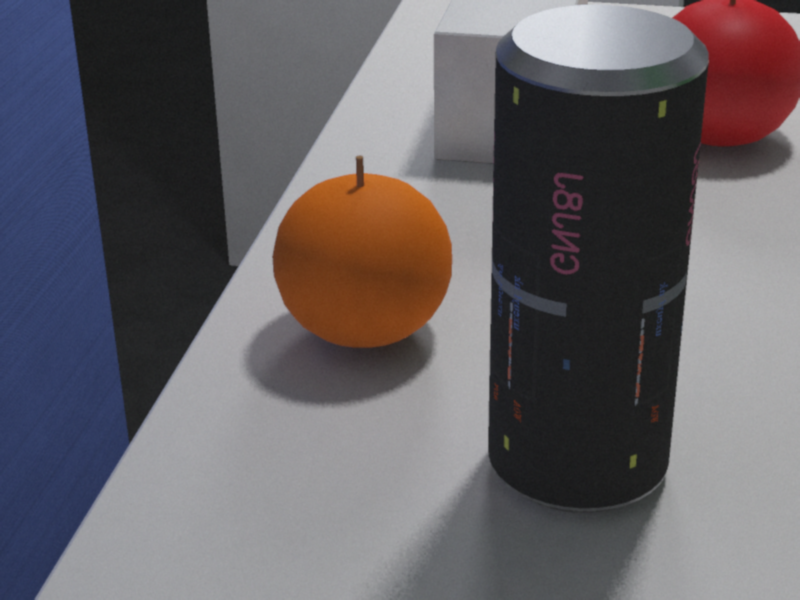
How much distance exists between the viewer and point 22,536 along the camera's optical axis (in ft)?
2.833

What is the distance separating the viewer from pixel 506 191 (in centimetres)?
37.8

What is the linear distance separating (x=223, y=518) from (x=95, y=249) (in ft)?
1.770

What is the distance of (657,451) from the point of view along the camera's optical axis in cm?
41.3

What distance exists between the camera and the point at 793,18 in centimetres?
75.5

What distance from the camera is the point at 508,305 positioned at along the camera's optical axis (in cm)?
39.3

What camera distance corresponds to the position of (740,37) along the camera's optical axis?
1.927ft

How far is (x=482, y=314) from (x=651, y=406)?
0.392 feet

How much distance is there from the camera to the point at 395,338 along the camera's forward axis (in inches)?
18.87

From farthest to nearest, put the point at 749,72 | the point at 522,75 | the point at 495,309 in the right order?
the point at 749,72 → the point at 495,309 → the point at 522,75

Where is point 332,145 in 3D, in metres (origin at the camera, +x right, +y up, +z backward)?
(-0.029, 0.066, -0.632)

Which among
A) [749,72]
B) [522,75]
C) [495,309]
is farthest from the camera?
[749,72]

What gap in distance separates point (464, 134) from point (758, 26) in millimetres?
125

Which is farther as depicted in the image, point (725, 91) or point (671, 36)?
point (725, 91)

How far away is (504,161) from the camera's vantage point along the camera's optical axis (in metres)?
0.375

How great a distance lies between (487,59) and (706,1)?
0.098 metres

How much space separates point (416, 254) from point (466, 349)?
0.145ft

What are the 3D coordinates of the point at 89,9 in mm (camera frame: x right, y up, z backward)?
(-622, 582, -2956)

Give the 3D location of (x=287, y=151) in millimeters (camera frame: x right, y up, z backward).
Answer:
(-148, 195, -1936)

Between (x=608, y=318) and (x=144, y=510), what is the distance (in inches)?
5.70

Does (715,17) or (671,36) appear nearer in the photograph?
(671,36)

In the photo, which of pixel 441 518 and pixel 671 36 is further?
pixel 441 518

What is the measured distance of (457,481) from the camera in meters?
0.431
